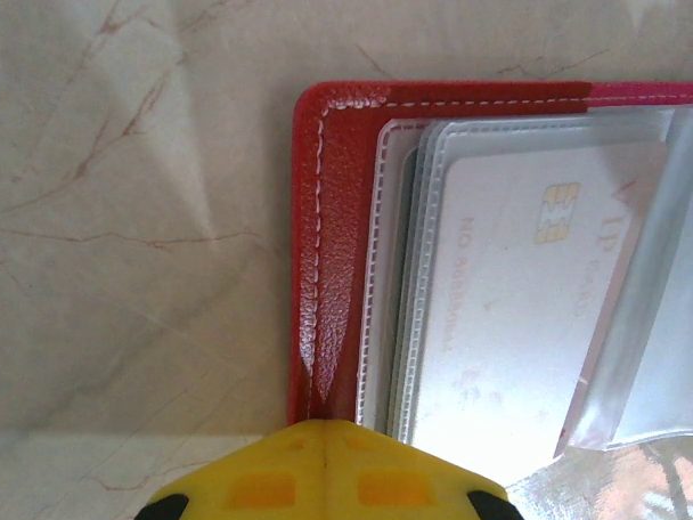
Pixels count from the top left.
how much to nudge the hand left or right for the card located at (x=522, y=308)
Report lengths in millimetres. Right by 40 mm.
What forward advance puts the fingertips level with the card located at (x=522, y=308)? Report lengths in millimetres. 10 mm.
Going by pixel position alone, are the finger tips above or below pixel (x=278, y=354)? Below.
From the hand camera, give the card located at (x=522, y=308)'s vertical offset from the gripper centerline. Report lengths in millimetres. Up by 27 mm.
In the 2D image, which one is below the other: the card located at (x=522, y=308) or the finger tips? The finger tips.
